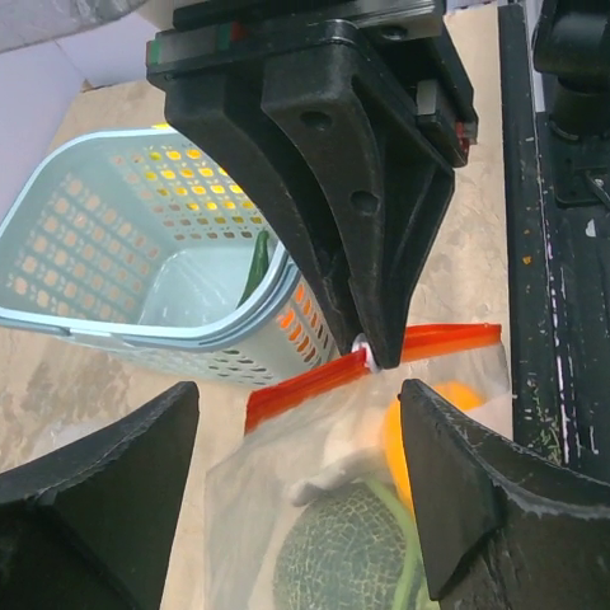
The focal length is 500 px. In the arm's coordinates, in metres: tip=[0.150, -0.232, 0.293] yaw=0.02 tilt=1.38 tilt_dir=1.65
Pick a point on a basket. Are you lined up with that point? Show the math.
Basket: at (120, 253)
Spot straight below the gripper: (430, 519)
Error right in the picture ≈ -0.289 m
Error up in the picture ≈ 0.270 m
Picture right, in the arm's axes = (cos(yaw), sin(yaw)) = (cos(0.02), sin(0.02)) = (1.000, 0.020)
Picture up, in the arm's axes = (-sin(yaw), cos(yaw)) = (-0.020, 1.000)
Move = error right * picture right + error up * picture up = -0.289 * (1.000, 0.020) + 0.270 * (-0.020, 1.000) = (-0.294, 0.264) m
Goal = tip + move = (0.150, -0.232) + (-0.294, 0.264) = (-0.144, 0.032) m
Distance to move = sqrt((-0.294)^2 + 0.264^2) = 0.395 m
Lined up (within 0.02 m)? 0.395 >= 0.02, so no
